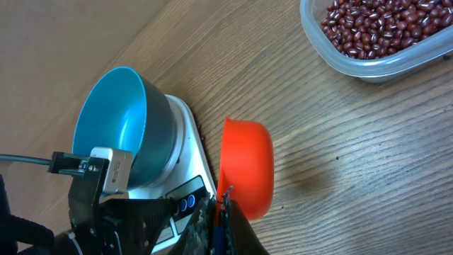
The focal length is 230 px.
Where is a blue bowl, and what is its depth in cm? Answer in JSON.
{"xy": [126, 119], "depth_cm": 36.5}
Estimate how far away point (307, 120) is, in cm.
25.1
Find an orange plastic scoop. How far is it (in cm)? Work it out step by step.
Pixel: (248, 151)
Opposite edges: (220, 167), (273, 172)
Size in the image = √((273 − 220)² + (172 − 167)²) = 53 px
Actual size ≈ 2.9 cm
Distance = focal length × actual size ÷ size in the image = 230 × 2.9 ÷ 53 = 12.6 cm
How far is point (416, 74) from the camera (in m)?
0.204
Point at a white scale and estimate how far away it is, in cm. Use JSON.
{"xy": [185, 179], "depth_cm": 30.0}
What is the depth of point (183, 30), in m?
0.412
